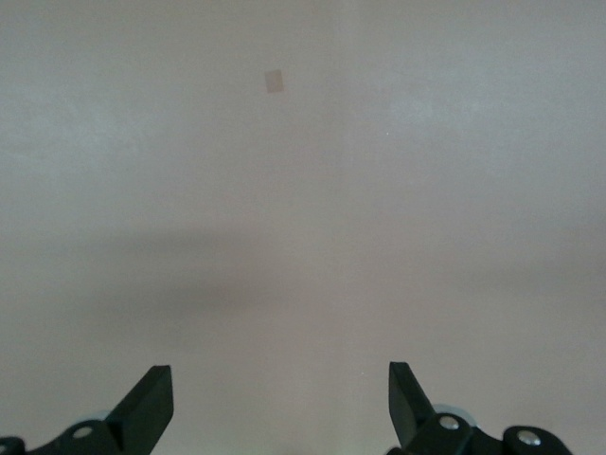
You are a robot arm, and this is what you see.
Depth reading at the point at 280,122, in cm?

52.7 cm

Depth reading at the point at 230,303, in cm?

58.2 cm

Depth reading at the point at 581,320, in cm?

58.1 cm

Depth reading at the point at 44,237, in cm?

56.3 cm

Depth reading at the point at 571,257, in cm?

56.2 cm

Depth reading at the point at 439,182, in cm?

54.2 cm

